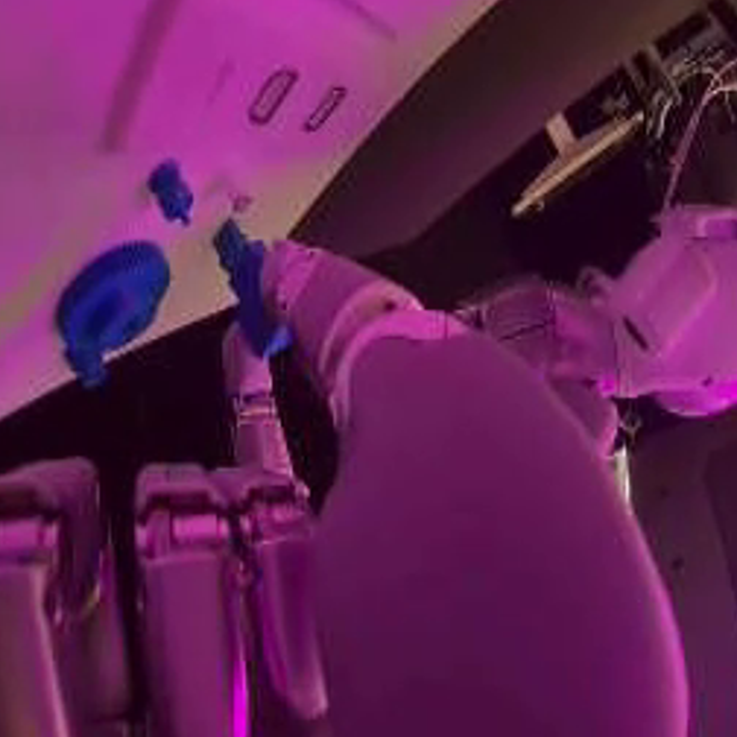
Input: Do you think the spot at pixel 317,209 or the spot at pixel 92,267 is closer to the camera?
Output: spot at pixel 92,267
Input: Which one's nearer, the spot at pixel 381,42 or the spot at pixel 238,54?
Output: spot at pixel 238,54
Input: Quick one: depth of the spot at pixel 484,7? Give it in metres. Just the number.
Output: 0.17
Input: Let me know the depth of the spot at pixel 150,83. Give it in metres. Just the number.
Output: 0.10
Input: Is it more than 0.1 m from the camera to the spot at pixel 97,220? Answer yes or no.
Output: Yes.
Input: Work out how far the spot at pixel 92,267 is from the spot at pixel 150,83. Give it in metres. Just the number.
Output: 0.08
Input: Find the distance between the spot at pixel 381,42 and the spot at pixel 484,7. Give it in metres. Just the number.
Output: 0.07
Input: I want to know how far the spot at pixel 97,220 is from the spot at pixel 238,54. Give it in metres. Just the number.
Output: 0.08
